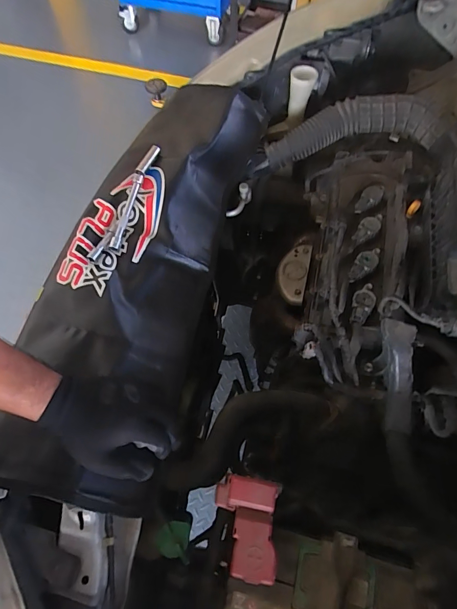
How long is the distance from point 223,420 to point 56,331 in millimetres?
275

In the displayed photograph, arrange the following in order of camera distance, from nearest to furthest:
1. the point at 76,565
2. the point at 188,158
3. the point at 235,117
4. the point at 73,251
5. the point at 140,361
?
the point at 76,565 < the point at 140,361 < the point at 73,251 < the point at 188,158 < the point at 235,117

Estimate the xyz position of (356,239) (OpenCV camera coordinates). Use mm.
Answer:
(239, -122, 676)

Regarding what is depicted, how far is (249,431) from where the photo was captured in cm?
72.2

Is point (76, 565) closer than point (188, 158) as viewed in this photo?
Yes

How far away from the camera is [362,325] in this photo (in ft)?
1.96

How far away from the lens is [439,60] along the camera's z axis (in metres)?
1.04

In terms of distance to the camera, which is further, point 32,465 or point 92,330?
point 92,330

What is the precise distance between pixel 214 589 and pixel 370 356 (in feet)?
1.42

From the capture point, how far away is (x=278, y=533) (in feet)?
1.45

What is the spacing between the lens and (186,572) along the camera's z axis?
0.56 m

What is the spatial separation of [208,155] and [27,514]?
2.082 feet

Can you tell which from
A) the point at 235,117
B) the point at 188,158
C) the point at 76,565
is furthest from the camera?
the point at 235,117

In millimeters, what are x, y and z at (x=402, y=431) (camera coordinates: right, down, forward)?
(249, 183, 519)

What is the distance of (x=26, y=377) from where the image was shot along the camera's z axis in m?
0.39

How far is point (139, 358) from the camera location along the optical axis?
1.658 feet

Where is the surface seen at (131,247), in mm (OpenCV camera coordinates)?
(-161, -94, 597)

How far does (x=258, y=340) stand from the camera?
0.95 metres

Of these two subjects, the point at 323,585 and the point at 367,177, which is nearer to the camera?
the point at 323,585

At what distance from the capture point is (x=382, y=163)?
800 mm

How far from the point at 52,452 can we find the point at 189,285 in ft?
1.04

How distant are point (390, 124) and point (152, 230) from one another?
59.2cm

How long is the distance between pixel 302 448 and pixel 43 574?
1.579 ft
